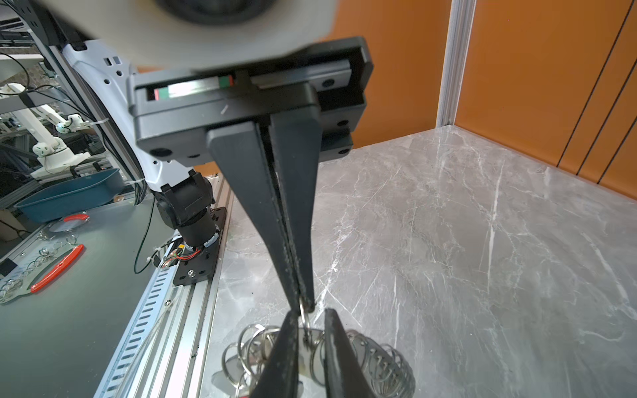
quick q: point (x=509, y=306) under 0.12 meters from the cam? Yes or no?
No
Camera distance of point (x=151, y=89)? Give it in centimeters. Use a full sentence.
Looking through the camera, point (x=151, y=89) is about 8.8 centimeters away.
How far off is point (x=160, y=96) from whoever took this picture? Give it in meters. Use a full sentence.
Relative to the camera, point (x=160, y=96) sits at a depth of 0.086 meters.
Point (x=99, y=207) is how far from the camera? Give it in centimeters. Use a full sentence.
Relative to the camera, point (x=99, y=207) sits at a depth of 69.2 centimeters.
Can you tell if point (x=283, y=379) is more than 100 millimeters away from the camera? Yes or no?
No
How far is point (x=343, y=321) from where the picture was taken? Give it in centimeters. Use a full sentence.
Point (x=343, y=321) lies at roughly 29.8 centimeters from the camera.
